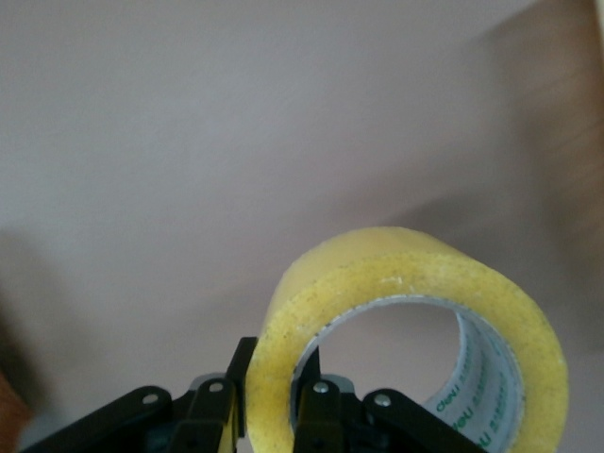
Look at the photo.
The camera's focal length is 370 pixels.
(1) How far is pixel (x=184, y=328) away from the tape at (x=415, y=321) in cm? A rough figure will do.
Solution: 22
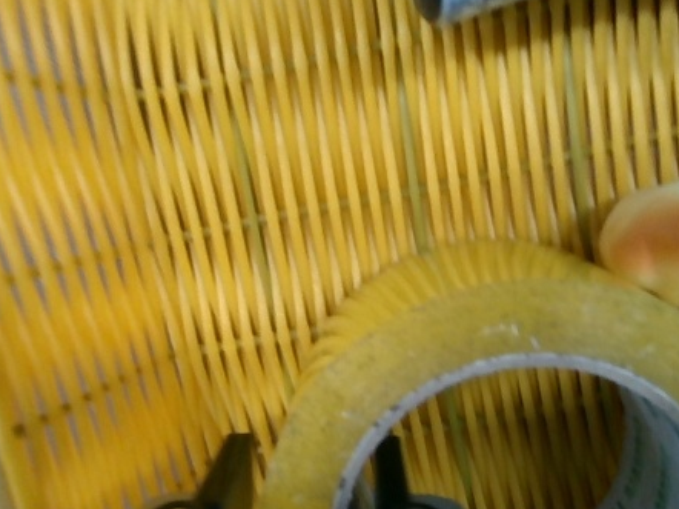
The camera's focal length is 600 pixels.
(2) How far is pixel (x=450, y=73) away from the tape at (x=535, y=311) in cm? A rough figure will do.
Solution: 7
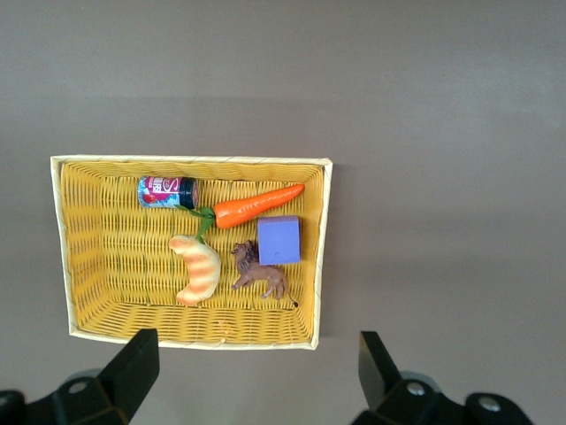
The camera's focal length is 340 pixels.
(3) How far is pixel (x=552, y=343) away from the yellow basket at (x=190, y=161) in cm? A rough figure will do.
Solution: 68
